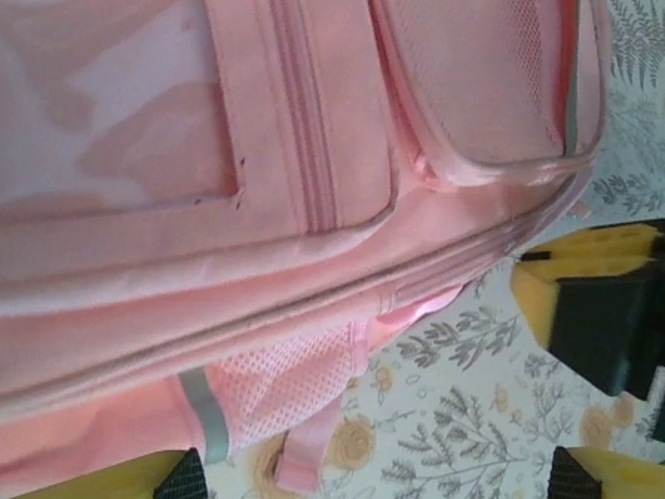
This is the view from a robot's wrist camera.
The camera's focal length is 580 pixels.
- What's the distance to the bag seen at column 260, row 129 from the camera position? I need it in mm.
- 182 millimetres
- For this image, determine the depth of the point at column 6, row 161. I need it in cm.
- 14.9 centimetres
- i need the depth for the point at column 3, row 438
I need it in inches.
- 6.8 inches
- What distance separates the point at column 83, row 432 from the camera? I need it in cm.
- 19.0 centimetres
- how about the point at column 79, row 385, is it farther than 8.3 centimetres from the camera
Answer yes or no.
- yes
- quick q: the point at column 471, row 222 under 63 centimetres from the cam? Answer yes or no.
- yes
